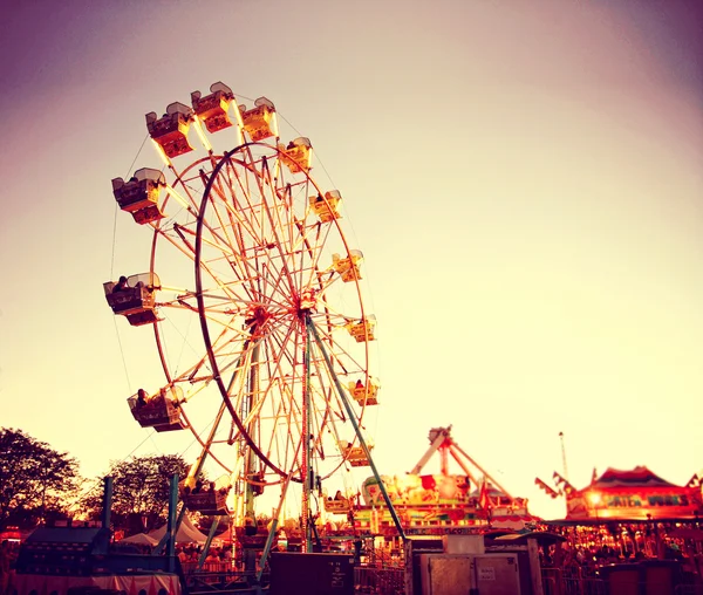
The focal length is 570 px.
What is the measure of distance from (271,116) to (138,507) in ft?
144

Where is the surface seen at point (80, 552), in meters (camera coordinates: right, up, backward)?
(-5.44, -5.11, -11.52)

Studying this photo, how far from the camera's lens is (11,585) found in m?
11.5

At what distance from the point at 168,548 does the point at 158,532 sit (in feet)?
64.0

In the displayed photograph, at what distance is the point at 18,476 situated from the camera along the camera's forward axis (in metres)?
41.7

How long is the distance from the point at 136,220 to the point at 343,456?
10.6 meters

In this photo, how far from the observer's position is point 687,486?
24859 mm

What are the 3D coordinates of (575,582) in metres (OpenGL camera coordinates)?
(5.32, -6.76, -13.62)

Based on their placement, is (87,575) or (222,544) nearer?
(87,575)

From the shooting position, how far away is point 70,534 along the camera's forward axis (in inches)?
466

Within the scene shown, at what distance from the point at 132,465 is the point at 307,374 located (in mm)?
44649

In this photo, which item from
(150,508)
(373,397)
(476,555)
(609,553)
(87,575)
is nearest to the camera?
(476,555)

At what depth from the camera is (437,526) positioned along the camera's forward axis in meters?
28.9

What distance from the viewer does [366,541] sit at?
27328mm

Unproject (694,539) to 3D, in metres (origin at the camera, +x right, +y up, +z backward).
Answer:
(11.97, -8.45, -20.08)

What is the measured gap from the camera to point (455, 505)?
3272 centimetres

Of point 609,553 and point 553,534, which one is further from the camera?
point 609,553

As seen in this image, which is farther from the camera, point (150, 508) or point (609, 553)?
point (150, 508)

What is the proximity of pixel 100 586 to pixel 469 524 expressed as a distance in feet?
83.9

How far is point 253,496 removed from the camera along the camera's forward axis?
772 inches

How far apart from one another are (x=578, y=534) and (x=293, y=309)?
57.3 feet

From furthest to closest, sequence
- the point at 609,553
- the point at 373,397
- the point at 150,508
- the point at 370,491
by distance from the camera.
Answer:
the point at 150,508
the point at 370,491
the point at 373,397
the point at 609,553

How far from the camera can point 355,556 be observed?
16359 mm
